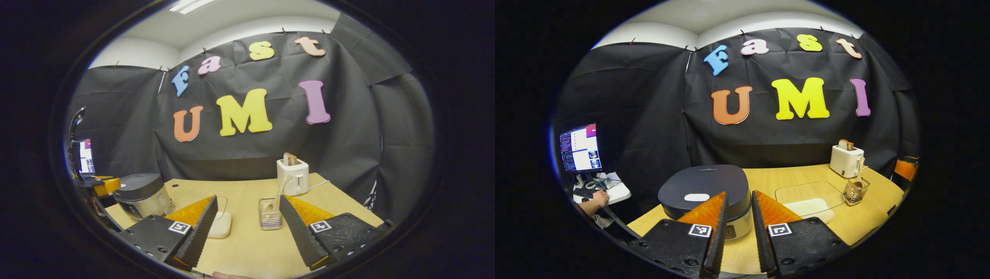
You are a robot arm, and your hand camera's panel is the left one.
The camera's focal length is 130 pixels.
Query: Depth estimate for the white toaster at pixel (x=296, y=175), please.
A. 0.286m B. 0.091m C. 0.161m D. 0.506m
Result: D. 0.506m
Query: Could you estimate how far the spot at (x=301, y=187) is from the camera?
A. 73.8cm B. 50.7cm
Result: B. 50.7cm
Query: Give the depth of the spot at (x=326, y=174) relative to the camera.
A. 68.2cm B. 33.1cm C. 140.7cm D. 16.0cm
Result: A. 68.2cm
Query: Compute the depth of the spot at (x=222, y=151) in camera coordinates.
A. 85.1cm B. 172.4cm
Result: A. 85.1cm
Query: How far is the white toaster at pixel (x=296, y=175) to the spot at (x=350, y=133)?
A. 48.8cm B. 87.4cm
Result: A. 48.8cm
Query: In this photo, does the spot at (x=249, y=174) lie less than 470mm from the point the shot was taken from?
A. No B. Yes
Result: A. No
